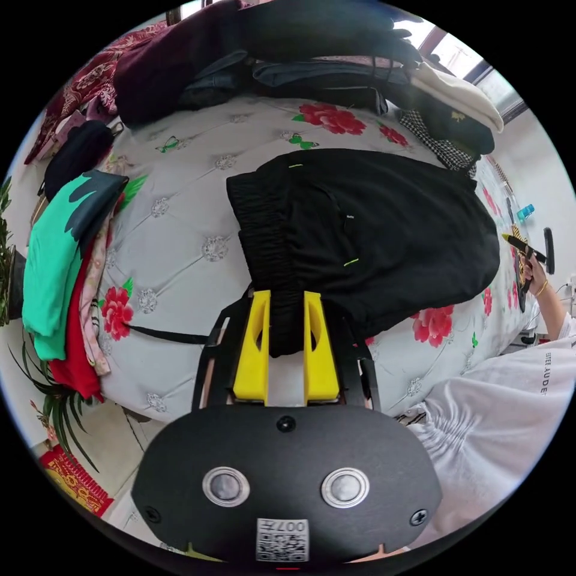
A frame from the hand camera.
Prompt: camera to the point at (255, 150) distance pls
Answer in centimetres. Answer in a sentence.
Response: The z-distance from the camera to the point at (255, 150) is 22.8cm.

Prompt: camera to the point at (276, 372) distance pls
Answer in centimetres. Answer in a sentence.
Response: The z-distance from the camera to the point at (276, 372) is 20.2cm.

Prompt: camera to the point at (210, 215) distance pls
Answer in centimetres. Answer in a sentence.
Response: The z-distance from the camera to the point at (210, 215) is 21.2cm.

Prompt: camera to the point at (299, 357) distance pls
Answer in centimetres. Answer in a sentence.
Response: The z-distance from the camera to the point at (299, 357) is 20.6cm.

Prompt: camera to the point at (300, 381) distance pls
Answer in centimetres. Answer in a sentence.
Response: The z-distance from the camera to the point at (300, 381) is 20.3cm.

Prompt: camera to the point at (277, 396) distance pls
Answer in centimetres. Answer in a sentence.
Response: The z-distance from the camera to the point at (277, 396) is 19.9cm.

